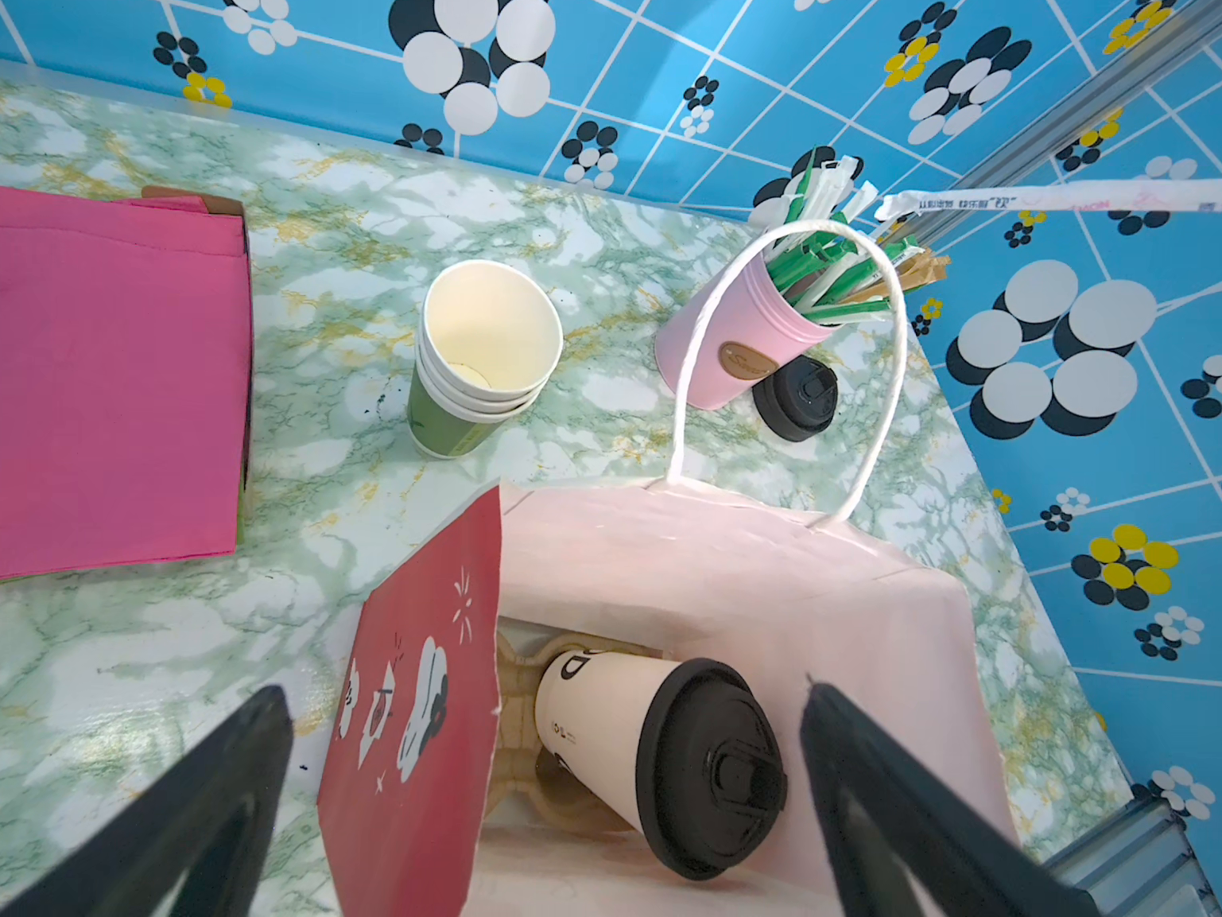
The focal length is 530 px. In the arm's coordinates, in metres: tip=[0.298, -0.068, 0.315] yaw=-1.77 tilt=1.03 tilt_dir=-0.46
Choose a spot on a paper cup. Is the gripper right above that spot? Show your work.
Paper cup: pixel (491, 332)
Where the gripper would land: (433, 719)
Offset right in the picture ≈ 0.050 m
Offset up in the picture ≈ 0.223 m
Picture right, in the arm's axes = (cos(yaw), sin(yaw)) = (cos(-1.77), sin(-1.77)) = (-0.198, -0.980)
Picture up, in the arm's axes = (-sin(yaw), cos(yaw)) = (0.980, -0.198)
Move = offset right × picture right + offset up × picture up = 0.050 × (-0.198, -0.980) + 0.223 × (0.980, -0.198) = (0.209, -0.093) m
New position = tip + move = (0.298, -0.068) + (0.209, -0.093) = (0.507, -0.161) m
Distance to move = √(0.209² + (-0.093)²) = 0.229 m
Lined up (within 0.02 m)? 0.229 ≥ 0.02, so no
